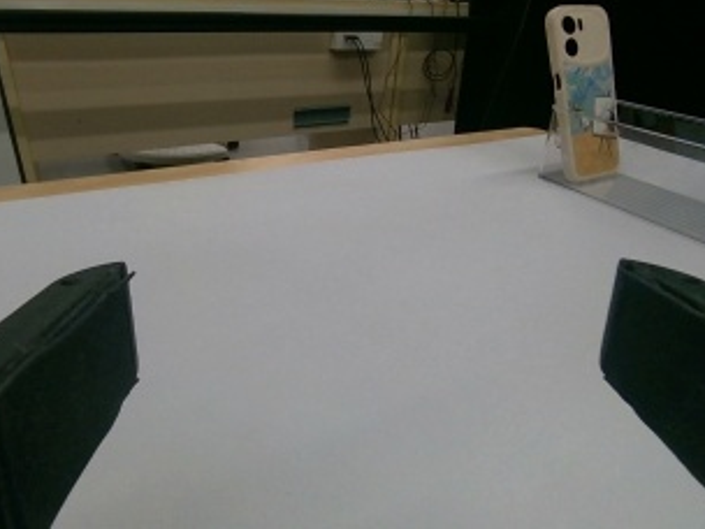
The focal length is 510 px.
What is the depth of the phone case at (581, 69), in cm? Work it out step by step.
Actual size ≈ 16.6 cm
Endpoints: (575, 6), (592, 177)
Size in pixels = √((592 − 575)² + (177 − 6)²) = 172 px
Depth = focal length × actual size ÷ size in pixels = 510 × 16.6 ÷ 172 = 49.2 cm
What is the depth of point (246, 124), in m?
1.594
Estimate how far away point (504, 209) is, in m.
0.438
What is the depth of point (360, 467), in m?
0.201
